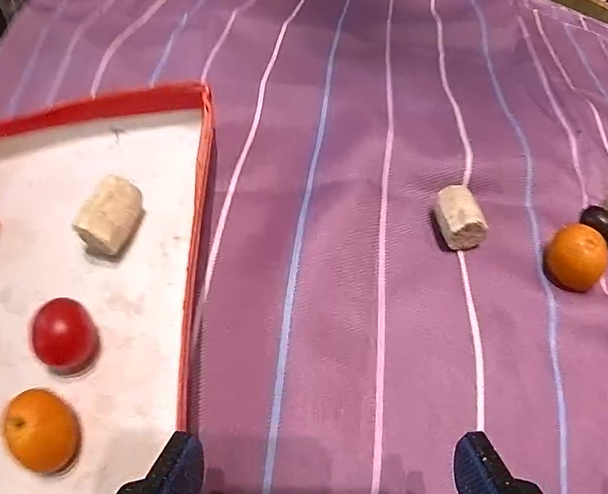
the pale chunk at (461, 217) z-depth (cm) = 21
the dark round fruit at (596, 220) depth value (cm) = 21
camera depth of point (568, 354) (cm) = 18
